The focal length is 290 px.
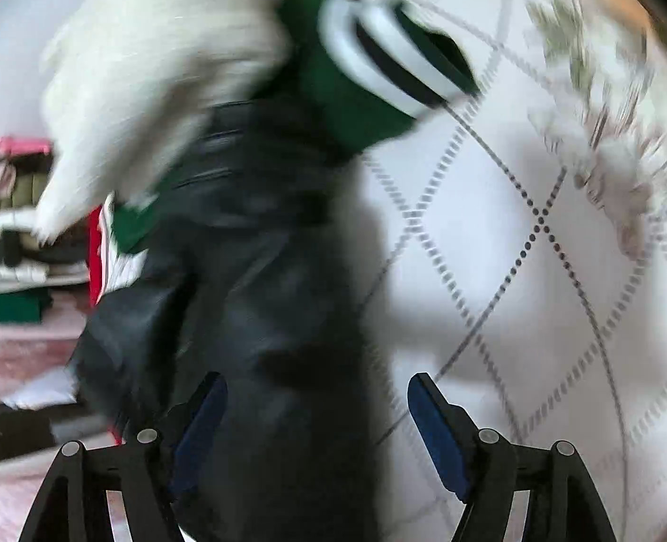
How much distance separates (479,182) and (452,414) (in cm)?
12.8

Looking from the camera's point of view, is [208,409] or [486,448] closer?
[486,448]

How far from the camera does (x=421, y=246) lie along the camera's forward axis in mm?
171

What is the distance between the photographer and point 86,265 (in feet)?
3.606

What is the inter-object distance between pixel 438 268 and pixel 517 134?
0.314ft

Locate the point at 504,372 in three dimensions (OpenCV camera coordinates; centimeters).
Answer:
(9.8, 5.6, 13.8)

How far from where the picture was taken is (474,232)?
0.151 m

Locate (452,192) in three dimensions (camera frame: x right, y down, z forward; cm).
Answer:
(7.0, -4.7, 15.8)

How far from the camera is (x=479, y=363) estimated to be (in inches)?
5.78

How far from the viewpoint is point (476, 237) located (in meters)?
0.151

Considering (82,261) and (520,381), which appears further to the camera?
(82,261)

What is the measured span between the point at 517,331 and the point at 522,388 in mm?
34

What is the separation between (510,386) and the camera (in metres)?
0.134

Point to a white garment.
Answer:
(153,73)

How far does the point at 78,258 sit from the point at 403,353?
1.628 meters

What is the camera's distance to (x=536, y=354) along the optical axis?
128mm

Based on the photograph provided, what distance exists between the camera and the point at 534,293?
0.428ft

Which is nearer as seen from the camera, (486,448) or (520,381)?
(486,448)
